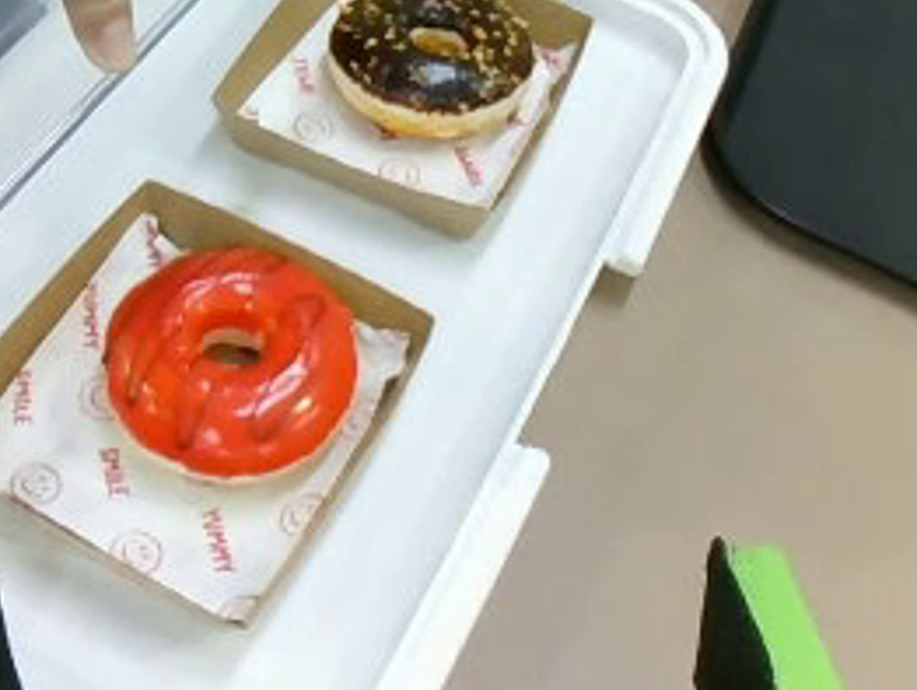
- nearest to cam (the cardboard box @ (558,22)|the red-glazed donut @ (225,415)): the red-glazed donut
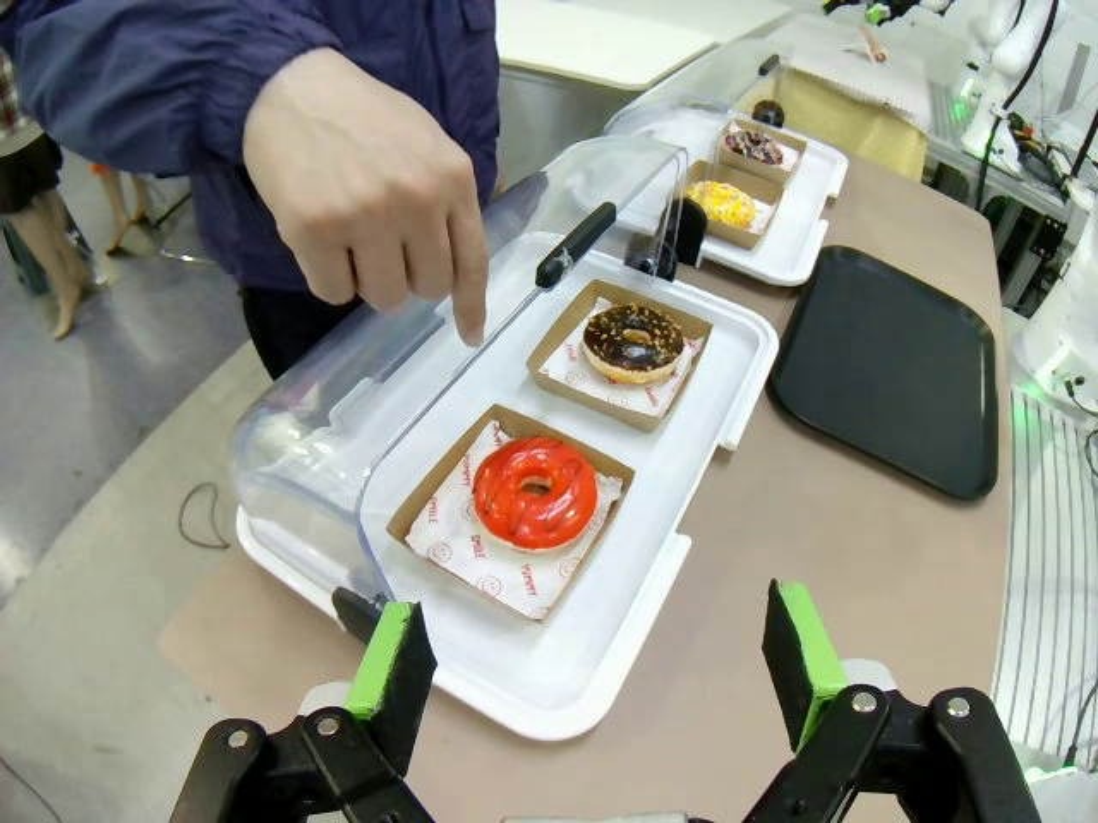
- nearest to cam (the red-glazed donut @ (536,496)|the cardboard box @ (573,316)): the red-glazed donut
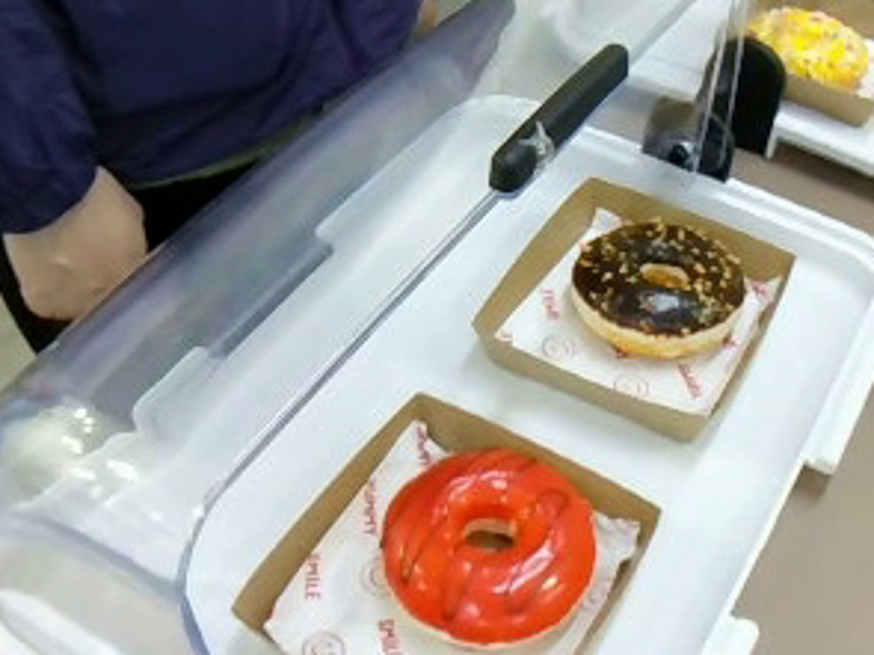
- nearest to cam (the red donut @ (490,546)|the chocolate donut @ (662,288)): the red donut
